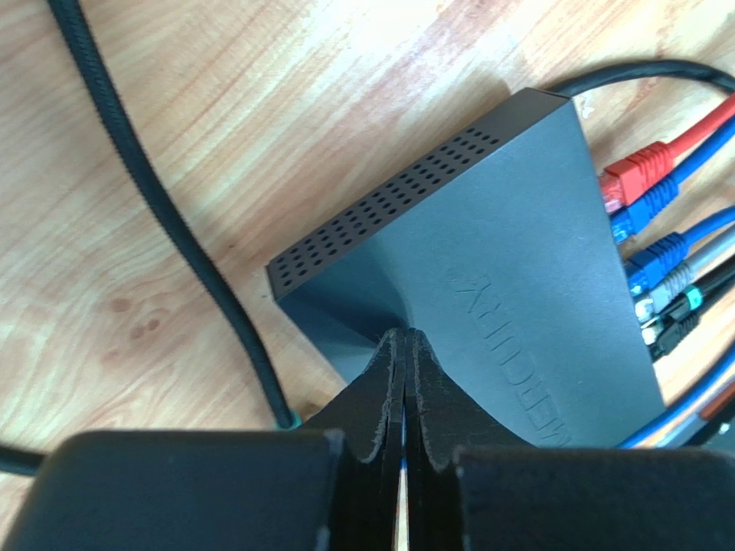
Distance of the point at (533, 296) from the lens in millimeters? Reply in plain English.
I'd estimate 161 millimetres.
From the camera's viewpoint, is the point at (474, 389) closer in than the point at (282, 128)?
no
Would the point at (667, 267) be farther from the viewpoint than the point at (558, 494)?
yes
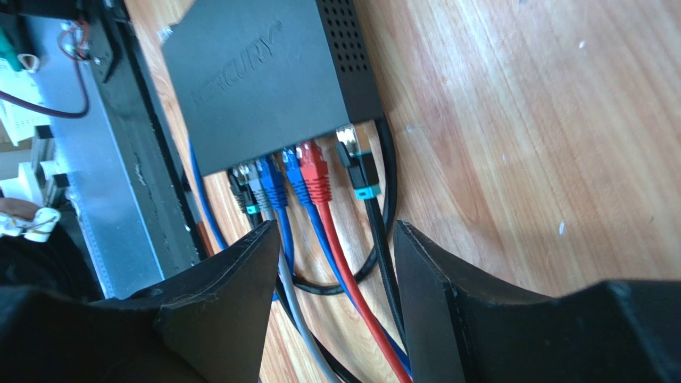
Distance of the point at (434, 274) from the lens in millimeters? Reply in plain English.
I'd estimate 86 millimetres.
From the camera's viewpoint, is the point at (161, 245) closer in than the point at (623, 110)?
no
Would the point at (273, 99) be farther from the viewpoint than the point at (298, 209)?
no
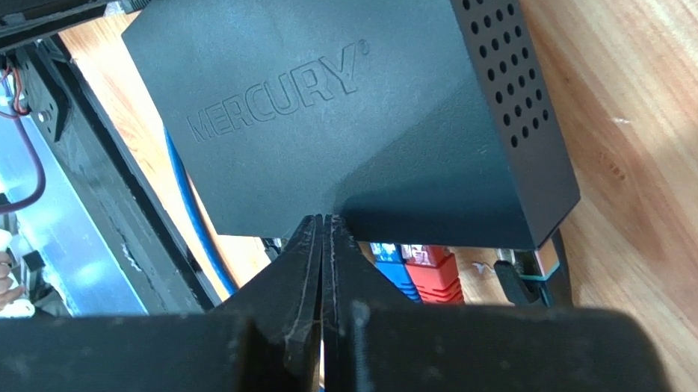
Distance of the point at (430, 202) from the lens in millimeters? Reply in plain English.
I'd estimate 119 millimetres.
From the camera's viewpoint, is the point at (243, 36) closer in than the point at (547, 181)?
no
Would the point at (4, 194) be farther from the viewpoint than the point at (307, 327)?
yes
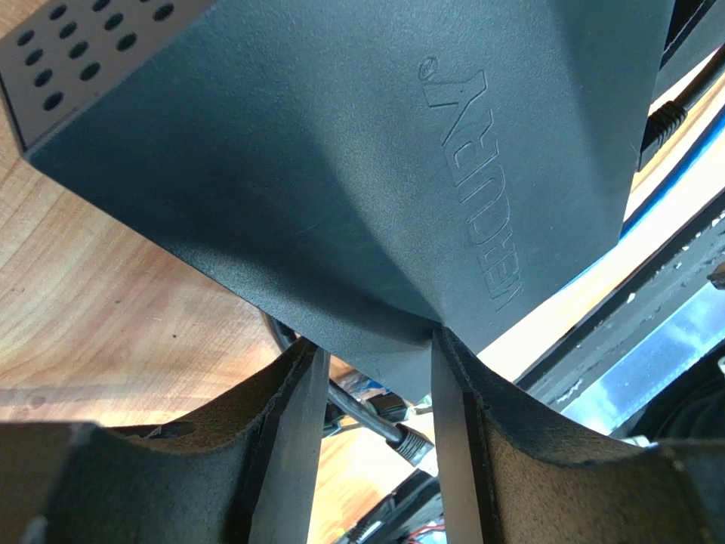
Distance of the point at (44, 275) from the lens in millimeters? Reply in plain English.
I'd estimate 101 millimetres.
From the camera's viewpoint, is the point at (691, 189) closer in than the point at (476, 514)?
no
Would the point at (702, 425) be farther from the viewpoint than the point at (100, 303)?
yes
